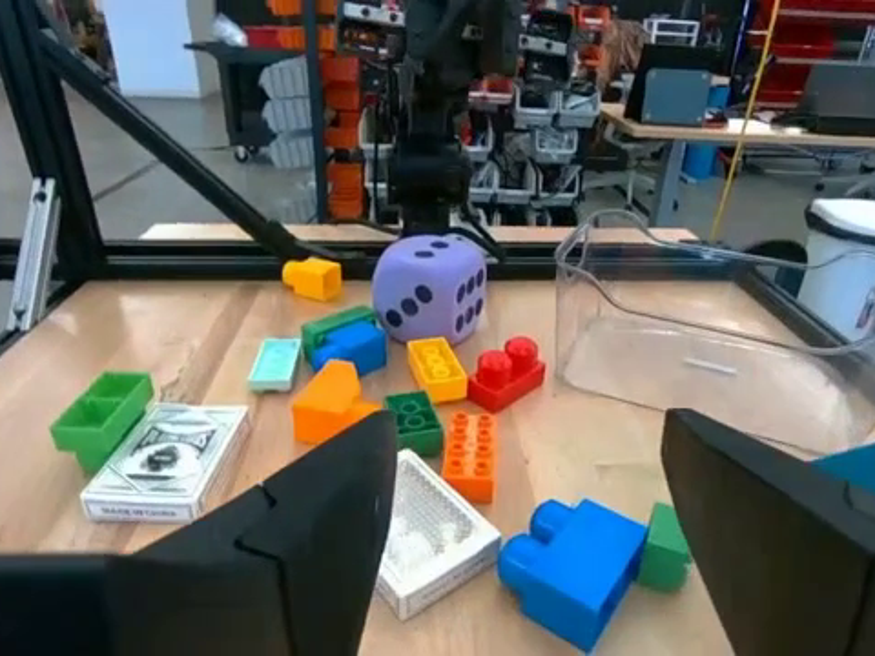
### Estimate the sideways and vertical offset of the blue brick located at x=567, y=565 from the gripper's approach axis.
right 1.4 in, then down 6.0 in

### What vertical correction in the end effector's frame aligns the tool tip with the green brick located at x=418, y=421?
down 5.7 in

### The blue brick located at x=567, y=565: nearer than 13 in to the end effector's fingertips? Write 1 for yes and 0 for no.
1

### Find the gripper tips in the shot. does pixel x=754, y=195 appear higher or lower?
higher

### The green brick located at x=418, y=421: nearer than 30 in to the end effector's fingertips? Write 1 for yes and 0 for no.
1

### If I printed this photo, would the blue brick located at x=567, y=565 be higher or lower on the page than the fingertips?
lower

